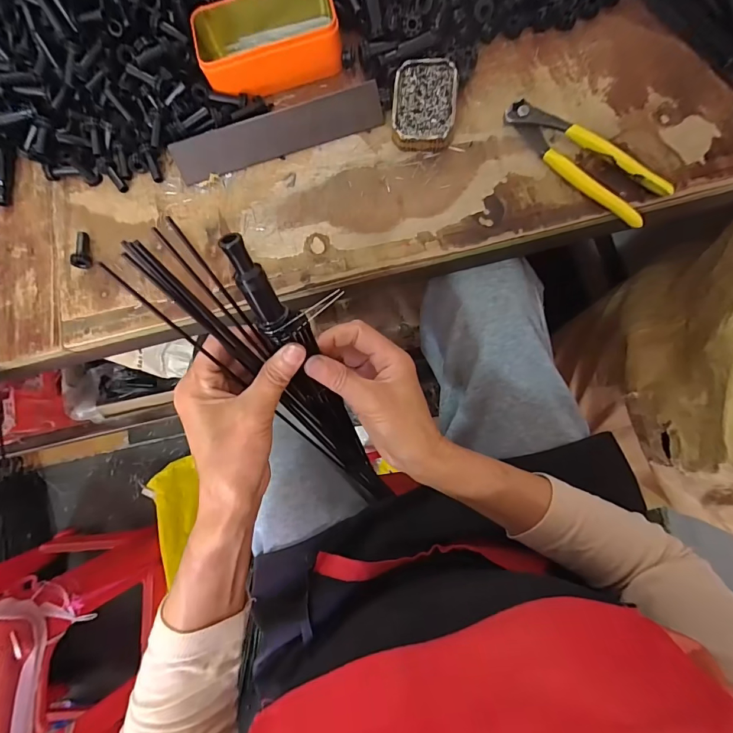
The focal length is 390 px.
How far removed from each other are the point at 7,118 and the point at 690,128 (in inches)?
26.67

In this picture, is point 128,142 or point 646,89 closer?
point 646,89

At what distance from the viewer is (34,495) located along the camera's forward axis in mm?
1086

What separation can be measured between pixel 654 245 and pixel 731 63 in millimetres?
461

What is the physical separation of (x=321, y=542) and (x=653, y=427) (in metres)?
0.42

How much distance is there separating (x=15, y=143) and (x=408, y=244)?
43.9cm

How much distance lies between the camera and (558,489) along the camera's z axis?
1.070 ft

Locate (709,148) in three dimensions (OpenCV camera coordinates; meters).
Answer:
(0.313, -0.199, 0.357)

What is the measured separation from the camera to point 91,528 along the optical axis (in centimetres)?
109.3

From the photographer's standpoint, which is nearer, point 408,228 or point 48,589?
point 408,228

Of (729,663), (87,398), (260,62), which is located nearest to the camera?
(729,663)

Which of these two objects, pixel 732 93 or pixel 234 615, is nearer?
pixel 234 615

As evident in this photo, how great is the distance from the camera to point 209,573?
272 millimetres

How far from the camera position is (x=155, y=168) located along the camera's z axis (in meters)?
0.41

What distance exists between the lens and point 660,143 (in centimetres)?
36.5

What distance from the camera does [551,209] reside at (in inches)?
14.45

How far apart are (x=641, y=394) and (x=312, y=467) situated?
418 mm

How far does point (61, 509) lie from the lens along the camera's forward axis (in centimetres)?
109.6

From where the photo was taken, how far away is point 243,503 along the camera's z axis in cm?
26.3

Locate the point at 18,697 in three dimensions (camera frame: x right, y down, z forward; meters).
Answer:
(-0.551, 0.524, 0.620)

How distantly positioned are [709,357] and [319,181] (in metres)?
0.45

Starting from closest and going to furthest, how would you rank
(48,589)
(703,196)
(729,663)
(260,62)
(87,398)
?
(729,663), (703,196), (260,62), (48,589), (87,398)

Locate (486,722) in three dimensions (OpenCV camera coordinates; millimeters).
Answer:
(57, 170, 187)
